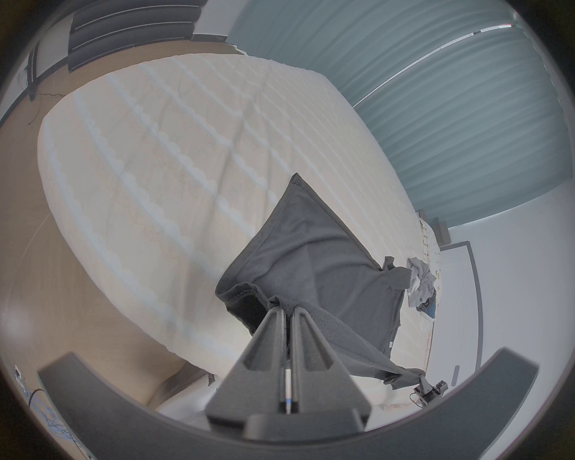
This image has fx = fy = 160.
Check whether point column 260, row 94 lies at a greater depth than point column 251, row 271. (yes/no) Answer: yes
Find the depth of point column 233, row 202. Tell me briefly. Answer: 8.7 in, roughly.
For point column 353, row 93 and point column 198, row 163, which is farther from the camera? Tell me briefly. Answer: Point column 353, row 93, I'd say.
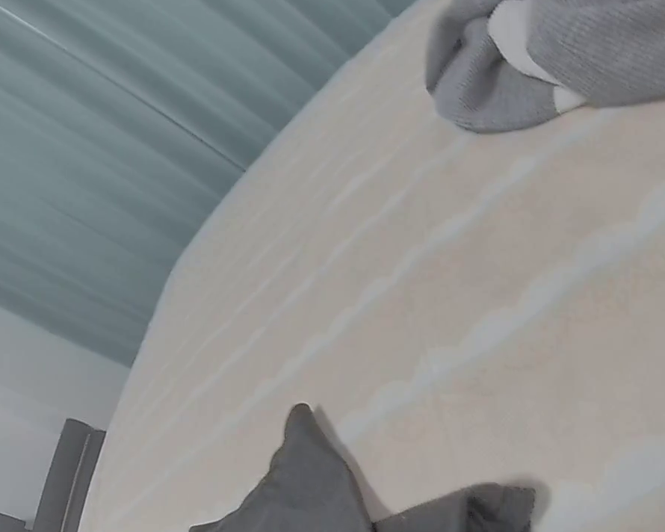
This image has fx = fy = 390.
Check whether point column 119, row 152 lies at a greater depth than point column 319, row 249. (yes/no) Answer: yes
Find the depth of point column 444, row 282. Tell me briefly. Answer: 7.3 in, roughly.
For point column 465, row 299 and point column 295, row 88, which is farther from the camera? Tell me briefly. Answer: Point column 295, row 88, I'd say.
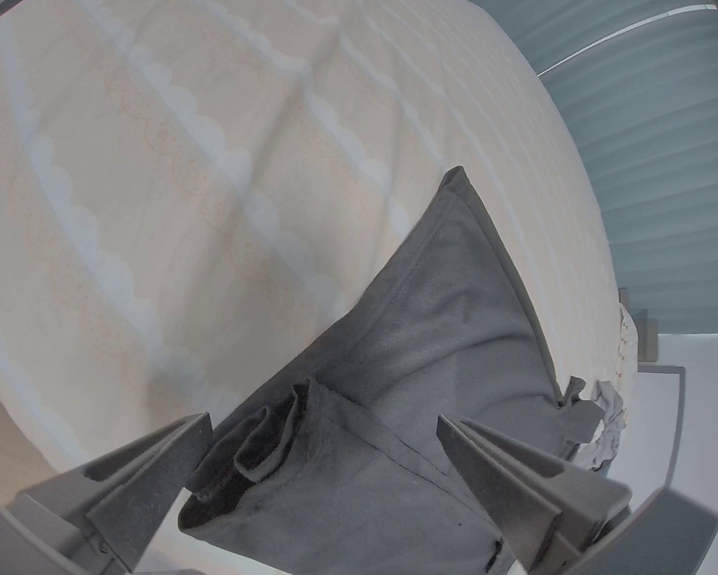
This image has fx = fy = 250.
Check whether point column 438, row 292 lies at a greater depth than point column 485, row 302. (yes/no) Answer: no
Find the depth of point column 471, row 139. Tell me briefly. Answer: 9.1 in, roughly.
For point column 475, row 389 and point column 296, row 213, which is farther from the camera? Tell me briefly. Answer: Point column 475, row 389, I'd say.
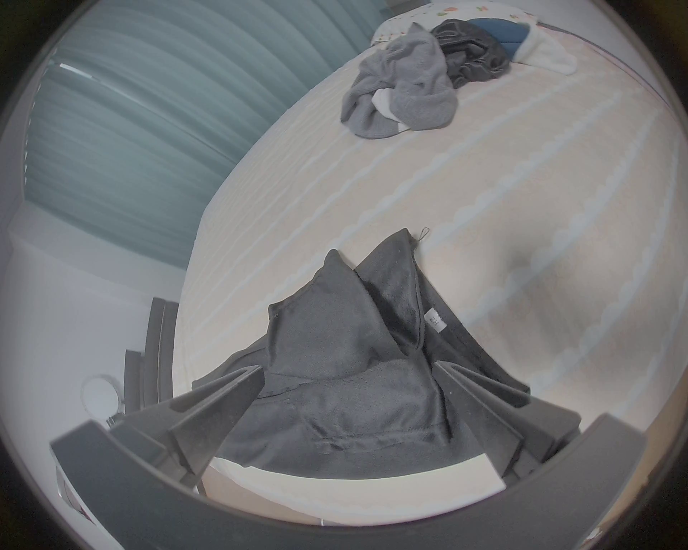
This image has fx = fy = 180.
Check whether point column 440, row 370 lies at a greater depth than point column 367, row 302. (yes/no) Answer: no
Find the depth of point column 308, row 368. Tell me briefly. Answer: 7.5 in, roughly.
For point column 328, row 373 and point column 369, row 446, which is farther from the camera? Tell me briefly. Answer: Point column 328, row 373, I'd say.
